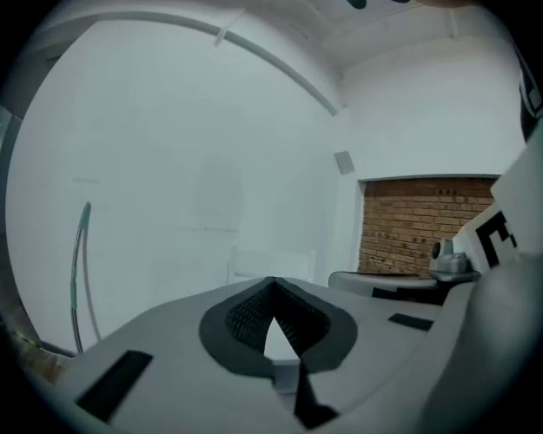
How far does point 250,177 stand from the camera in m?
0.667

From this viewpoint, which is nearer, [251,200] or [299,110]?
[251,200]

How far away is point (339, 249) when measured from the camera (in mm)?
1171

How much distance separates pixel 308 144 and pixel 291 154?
0.233 m

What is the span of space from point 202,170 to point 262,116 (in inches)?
19.51

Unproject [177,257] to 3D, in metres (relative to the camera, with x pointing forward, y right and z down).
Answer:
(0.489, -0.410, 0.179)

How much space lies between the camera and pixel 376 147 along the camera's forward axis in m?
0.938

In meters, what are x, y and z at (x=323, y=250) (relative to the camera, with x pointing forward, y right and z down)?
(1.101, 0.462, 0.298)

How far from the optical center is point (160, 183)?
433mm

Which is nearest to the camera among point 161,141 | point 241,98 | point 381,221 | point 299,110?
point 161,141

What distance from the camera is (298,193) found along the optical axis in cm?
87.1

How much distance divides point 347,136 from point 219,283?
5.135 feet

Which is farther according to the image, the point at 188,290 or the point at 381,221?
the point at 381,221

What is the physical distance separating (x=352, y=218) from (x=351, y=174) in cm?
42.8

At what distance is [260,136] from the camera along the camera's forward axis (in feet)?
2.222

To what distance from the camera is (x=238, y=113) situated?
0.589 m

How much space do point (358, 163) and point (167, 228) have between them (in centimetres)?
153.4

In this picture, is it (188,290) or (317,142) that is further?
(317,142)

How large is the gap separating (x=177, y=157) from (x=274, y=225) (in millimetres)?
604

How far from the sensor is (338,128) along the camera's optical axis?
1113mm

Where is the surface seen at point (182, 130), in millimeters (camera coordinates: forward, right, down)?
(454, -397, -387)

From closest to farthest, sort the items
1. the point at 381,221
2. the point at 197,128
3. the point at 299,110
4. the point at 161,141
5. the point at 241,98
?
1. the point at 161,141
2. the point at 197,128
3. the point at 241,98
4. the point at 299,110
5. the point at 381,221

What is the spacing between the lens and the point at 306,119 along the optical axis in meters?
0.892
